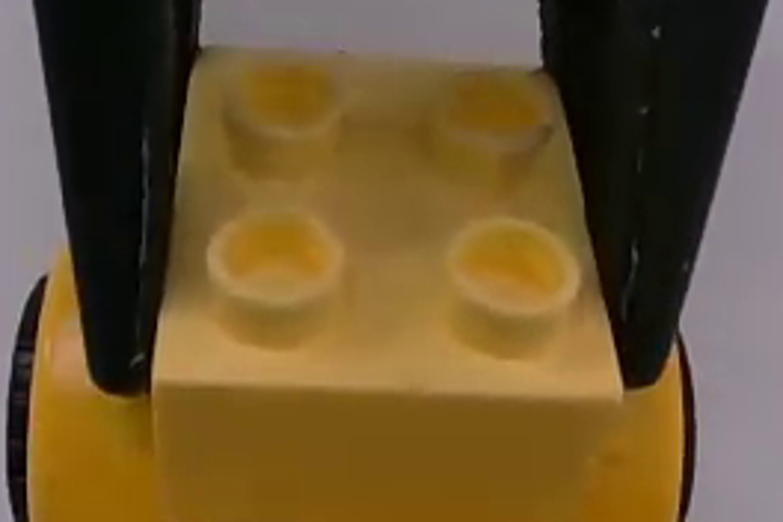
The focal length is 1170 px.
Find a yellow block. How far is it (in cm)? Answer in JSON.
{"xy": [384, 339], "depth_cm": 8.4}
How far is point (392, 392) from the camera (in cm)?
8.2
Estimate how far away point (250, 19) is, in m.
0.180
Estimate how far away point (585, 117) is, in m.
0.099
